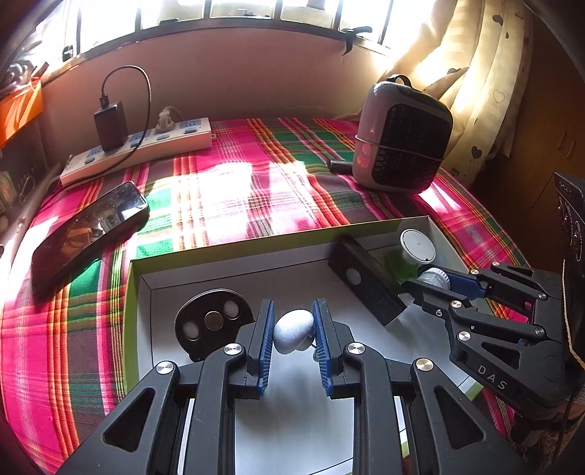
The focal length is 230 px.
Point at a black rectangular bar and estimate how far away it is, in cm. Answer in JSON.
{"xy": [369, 285], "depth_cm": 14.1}
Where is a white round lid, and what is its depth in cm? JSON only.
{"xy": [418, 246], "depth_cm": 15.6}
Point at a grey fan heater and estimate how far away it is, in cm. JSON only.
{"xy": [400, 141], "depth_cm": 19.7}
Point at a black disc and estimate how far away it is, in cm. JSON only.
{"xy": [212, 322], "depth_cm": 11.3}
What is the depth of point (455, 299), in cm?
11.2
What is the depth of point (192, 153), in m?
0.27
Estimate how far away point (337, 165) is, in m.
0.27
